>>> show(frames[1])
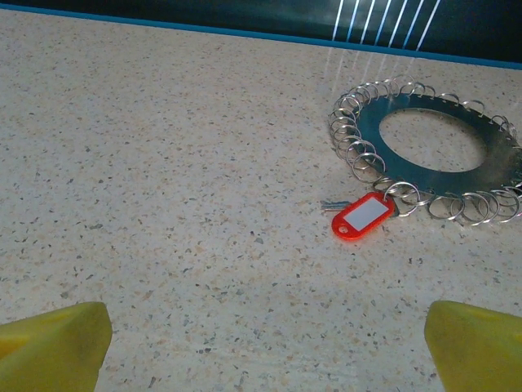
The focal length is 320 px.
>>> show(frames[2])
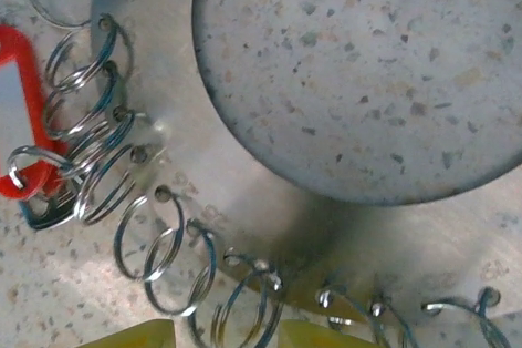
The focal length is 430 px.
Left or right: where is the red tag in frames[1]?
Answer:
right
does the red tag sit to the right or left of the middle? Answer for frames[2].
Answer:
left
